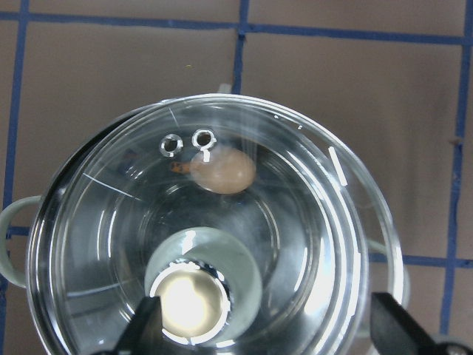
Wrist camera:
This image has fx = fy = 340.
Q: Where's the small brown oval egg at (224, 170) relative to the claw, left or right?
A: Left
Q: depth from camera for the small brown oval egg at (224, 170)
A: 11.6 inches
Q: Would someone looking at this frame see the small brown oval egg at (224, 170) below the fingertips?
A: No
